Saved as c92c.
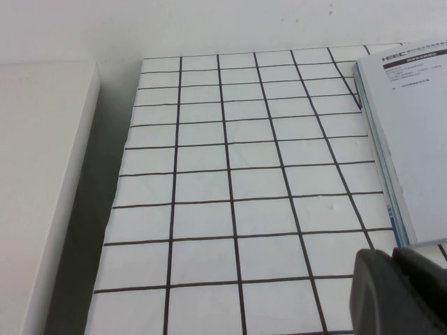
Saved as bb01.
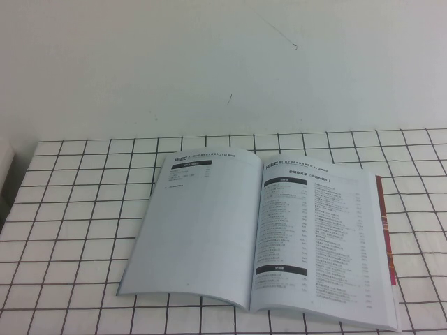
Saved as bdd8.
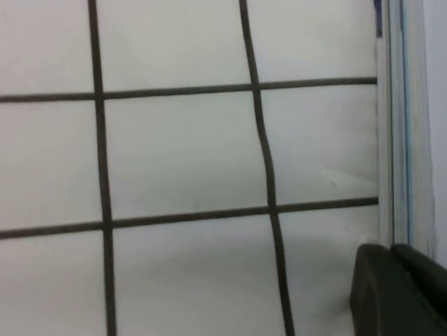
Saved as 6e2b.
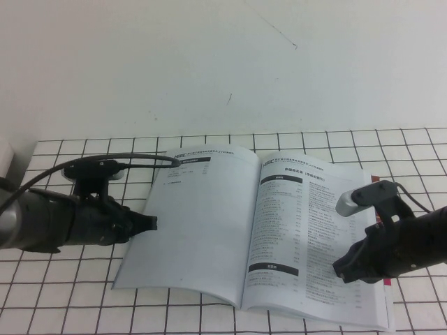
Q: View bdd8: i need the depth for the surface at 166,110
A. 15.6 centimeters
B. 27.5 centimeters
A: A.
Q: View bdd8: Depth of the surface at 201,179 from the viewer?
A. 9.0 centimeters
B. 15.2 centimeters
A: B.
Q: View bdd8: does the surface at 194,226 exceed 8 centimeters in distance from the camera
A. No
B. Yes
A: B.
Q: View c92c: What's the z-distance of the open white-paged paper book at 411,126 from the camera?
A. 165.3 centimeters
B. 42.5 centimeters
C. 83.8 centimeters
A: B.
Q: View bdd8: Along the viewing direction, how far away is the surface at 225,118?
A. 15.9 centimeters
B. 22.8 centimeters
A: A.
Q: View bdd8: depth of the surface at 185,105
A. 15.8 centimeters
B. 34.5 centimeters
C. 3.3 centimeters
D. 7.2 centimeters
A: A.
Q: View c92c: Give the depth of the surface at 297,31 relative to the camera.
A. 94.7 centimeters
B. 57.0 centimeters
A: B.
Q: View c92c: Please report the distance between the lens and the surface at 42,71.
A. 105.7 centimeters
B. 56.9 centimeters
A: B.
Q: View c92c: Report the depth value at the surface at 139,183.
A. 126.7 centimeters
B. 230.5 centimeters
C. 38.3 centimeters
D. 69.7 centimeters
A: C.
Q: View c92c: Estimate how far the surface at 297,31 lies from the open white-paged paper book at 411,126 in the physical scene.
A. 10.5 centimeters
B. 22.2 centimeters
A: B.
